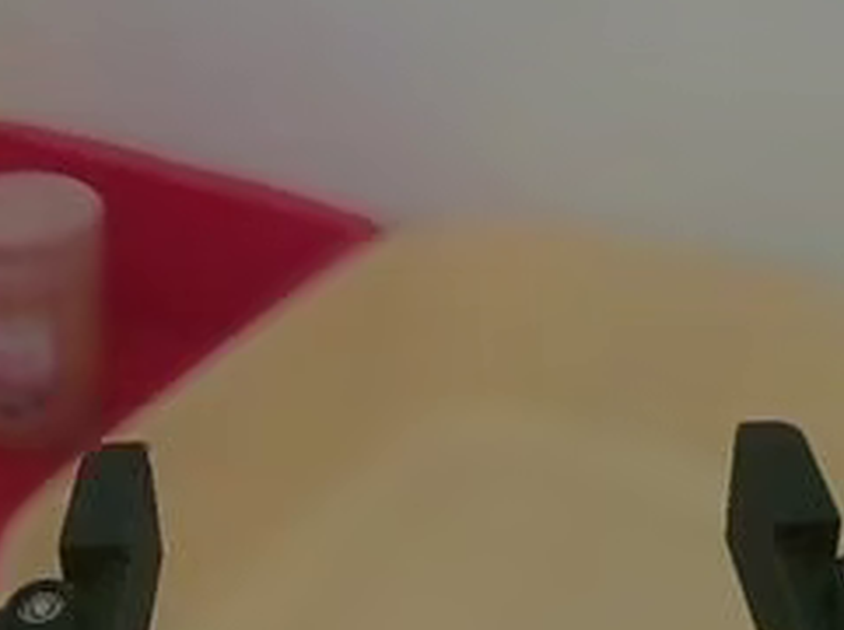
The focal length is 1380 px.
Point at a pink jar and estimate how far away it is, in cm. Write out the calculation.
Pixel: (19, 232)
Opposite edges: (15, 173), (50, 447)
Size in pixels = sqrt((50 - 15)^2 + (447 - 173)^2) = 276 px
True size ≈ 8.9 cm
Depth = focal length * true size / size in pixels = 1380 * 8.9 / 276 = 44.5 cm
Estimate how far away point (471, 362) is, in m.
0.468
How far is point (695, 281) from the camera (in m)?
0.438
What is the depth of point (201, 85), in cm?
50.6
